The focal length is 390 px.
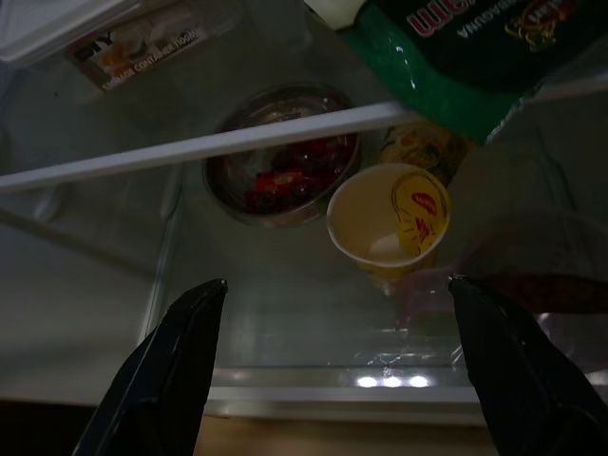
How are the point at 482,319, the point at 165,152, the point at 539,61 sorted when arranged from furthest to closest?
the point at 165,152
the point at 539,61
the point at 482,319

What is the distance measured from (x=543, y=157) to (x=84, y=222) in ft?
1.52

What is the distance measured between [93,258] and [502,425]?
37.6 cm

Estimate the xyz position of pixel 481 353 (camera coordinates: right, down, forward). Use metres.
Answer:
(0.044, 0.033, 0.092)

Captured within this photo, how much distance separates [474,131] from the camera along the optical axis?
14.9cm

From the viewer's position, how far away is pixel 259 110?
0.42 metres

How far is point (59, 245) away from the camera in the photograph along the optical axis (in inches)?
13.11

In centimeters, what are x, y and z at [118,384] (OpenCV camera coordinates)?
(-3.4, 3.0, 6.9)

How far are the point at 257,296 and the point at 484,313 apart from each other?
359 mm

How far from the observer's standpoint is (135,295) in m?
0.41

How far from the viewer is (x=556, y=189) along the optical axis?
0.37 metres

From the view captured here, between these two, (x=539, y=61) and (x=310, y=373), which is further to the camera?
(x=310, y=373)

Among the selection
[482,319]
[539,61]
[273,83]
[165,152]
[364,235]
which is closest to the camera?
[482,319]

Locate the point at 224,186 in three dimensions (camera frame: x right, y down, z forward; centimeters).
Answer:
(-8.0, -3.6, 39.6)

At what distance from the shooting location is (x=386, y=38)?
0.16 metres

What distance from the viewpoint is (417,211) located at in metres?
0.28

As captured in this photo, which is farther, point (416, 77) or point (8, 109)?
point (8, 109)

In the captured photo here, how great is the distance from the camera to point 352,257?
26.7 cm

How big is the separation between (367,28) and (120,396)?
0.529ft

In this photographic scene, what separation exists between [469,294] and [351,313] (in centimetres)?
29.9

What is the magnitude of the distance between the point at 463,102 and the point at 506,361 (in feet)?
0.34

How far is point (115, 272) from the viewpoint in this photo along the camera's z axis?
0.39m

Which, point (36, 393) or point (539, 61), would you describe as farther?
point (36, 393)
